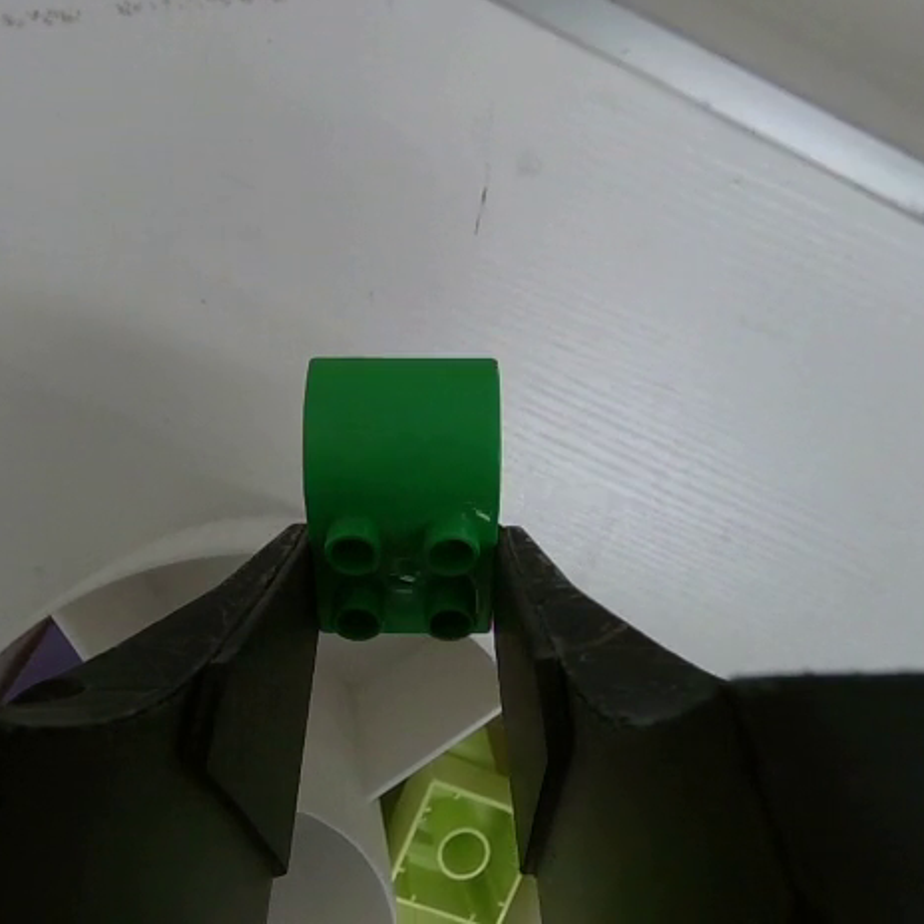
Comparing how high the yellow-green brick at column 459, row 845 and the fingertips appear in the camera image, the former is lower.
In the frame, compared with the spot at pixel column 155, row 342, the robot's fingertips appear lower.
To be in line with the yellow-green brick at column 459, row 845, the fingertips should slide 1.2 centimeters to the right.
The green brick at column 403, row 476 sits 2.3 centimeters from the gripper's fingertips.
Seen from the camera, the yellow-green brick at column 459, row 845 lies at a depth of 19.1 centimeters.
